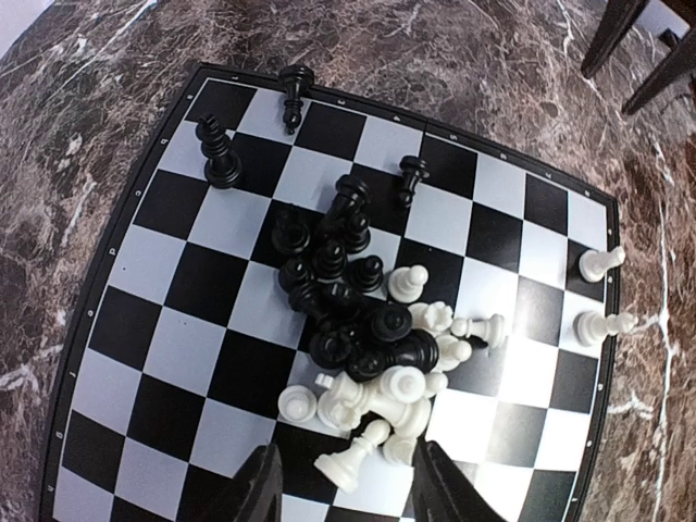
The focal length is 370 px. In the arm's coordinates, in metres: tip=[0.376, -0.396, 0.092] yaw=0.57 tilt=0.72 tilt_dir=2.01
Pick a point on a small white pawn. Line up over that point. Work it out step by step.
Small white pawn: at (339, 467)
Spot straight below the gripper: (332, 430)
Offset right in the image ≈ 0.002 m
Offset up in the image ≈ -0.013 m
Image right, in the arm's axes = (cos(yaw), sin(yaw)) = (cos(0.57), sin(0.57)) = (0.842, 0.540)
Image up, in the arm's axes = (-sin(yaw), cos(yaw)) = (-0.540, 0.842)
Move = offset right × image right + offset up × image up = 0.002 × (0.842, 0.540) + (-0.013) × (-0.540, 0.842) = (0.009, -0.010) m
Target = tip + move = (0.376, -0.396) + (0.009, -0.010) = (0.385, -0.406) m
Distance to move = √(0.009² + (-0.010)²) = 0.013 m
Lined up to begin with (within 0.02 m)? 0.013 < 0.02, so yes
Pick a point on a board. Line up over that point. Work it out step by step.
Board: at (187, 342)
Spot straight below the gripper: (332, 430)
Offset right in the image ≈ -0.063 m
Offset up in the image ≈ 0.037 m
Image right, in the arm's axes = (cos(yaw), sin(yaw)) = (cos(0.57), sin(0.57)) = (0.842, 0.540)
Image up, in the arm's axes = (-sin(yaw), cos(yaw)) = (-0.540, 0.842)
Move = offset right × image right + offset up × image up = -0.063 × (0.842, 0.540) + 0.037 × (-0.540, 0.842) = (-0.073, -0.003) m
Target = tip + move = (0.376, -0.396) + (-0.073, -0.003) = (0.303, -0.399) m
Distance to move = √((-0.073)² + (-0.003)²) = 0.073 m
Lined up to begin with (within 0.02 m)? 0.073 ≥ 0.02, so no
